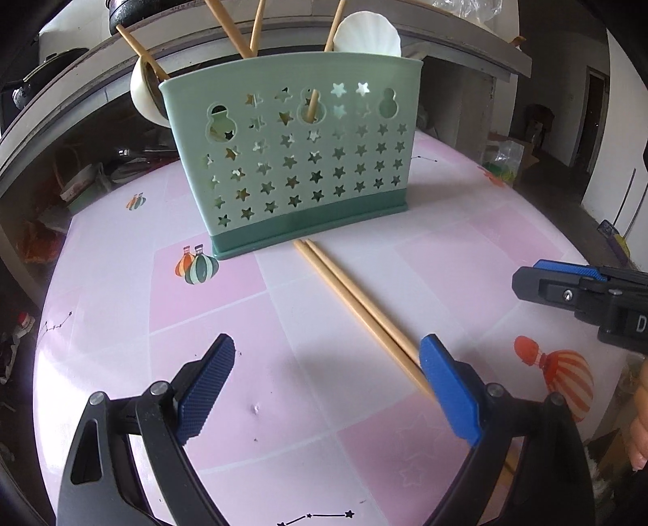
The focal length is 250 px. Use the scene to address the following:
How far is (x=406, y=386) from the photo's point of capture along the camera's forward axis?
4.58 inches

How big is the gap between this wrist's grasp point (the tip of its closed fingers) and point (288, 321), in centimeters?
2.8

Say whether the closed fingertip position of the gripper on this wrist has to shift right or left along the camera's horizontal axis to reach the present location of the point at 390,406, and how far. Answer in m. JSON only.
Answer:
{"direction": "right", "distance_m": 0.034}

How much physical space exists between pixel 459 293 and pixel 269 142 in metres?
0.164

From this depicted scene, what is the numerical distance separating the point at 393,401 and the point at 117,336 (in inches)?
7.66

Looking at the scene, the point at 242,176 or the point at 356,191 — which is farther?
the point at 356,191

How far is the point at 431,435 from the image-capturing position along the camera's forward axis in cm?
9.6

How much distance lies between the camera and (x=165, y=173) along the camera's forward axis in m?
0.335

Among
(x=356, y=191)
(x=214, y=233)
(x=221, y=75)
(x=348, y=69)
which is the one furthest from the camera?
(x=356, y=191)

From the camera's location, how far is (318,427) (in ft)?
0.343

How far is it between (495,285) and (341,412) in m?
0.145

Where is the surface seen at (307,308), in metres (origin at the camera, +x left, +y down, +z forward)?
(0.011, 0.023, 0.154)

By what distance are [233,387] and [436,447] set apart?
4.36 inches

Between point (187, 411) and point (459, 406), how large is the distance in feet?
0.300

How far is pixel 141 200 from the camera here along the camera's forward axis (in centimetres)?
27.8

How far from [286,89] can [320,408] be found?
180 mm

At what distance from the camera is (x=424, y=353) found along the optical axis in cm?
10.6

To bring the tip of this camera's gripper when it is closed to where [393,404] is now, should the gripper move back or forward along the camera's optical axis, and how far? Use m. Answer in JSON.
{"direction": "back", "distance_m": 0.020}

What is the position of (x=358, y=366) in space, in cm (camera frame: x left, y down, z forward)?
(-1.8, 5.1, 12.6)

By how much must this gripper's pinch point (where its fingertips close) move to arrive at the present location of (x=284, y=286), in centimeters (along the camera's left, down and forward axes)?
(2.7, -2.6, 3.7)

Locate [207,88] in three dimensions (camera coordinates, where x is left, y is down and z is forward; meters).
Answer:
(0.066, -0.104, 0.100)

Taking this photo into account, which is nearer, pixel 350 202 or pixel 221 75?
pixel 221 75

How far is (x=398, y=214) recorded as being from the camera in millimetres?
222

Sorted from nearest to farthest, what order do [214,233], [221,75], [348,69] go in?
1. [221,75]
2. [348,69]
3. [214,233]

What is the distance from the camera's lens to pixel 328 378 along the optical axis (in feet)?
0.403

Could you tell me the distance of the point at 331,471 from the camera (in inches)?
3.47
